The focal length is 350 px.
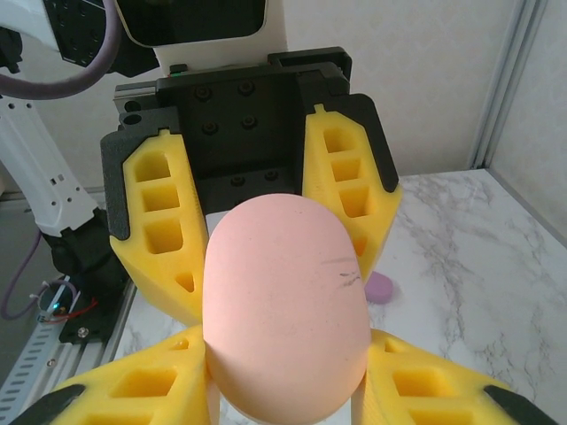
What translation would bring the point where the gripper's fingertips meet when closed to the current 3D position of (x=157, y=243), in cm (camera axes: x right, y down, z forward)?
(-4.2, -2.6, 1.7)

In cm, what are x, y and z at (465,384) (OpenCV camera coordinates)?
(3.3, 3.2, 6.3)

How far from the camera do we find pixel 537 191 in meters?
0.664

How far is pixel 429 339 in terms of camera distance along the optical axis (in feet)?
1.494

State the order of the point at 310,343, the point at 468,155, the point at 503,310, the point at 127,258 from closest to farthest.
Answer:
the point at 310,343, the point at 127,258, the point at 503,310, the point at 468,155

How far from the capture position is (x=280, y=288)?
86 mm

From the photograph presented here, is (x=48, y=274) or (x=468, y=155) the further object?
(x=468, y=155)

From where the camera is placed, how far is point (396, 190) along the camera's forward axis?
11.7cm

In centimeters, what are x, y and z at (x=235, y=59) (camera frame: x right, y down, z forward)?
(-2.1, -6.3, 14.3)

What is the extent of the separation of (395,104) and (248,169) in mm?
659

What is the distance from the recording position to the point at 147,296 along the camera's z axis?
0.107 metres

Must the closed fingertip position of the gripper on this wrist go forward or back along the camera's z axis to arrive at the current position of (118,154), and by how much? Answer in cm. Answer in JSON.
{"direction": "forward", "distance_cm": 2.5}

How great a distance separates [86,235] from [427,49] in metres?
0.681

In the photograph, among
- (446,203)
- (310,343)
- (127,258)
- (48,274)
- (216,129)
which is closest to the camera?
(310,343)

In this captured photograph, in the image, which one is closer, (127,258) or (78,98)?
(127,258)

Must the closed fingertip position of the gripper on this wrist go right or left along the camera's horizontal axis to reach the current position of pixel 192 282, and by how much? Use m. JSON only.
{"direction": "left", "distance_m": 0.028}

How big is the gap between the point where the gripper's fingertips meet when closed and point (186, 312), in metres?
0.030

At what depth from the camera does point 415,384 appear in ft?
0.231

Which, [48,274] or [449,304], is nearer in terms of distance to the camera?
[449,304]

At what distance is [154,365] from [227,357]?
0.052 feet

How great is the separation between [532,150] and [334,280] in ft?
2.484

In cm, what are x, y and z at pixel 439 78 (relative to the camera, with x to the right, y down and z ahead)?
(31.7, -27.4, 70.3)

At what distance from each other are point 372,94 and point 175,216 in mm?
684

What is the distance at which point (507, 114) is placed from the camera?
2.401 ft

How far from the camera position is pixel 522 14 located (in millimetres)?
631

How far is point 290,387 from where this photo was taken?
0.249 feet

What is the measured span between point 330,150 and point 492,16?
2.348ft
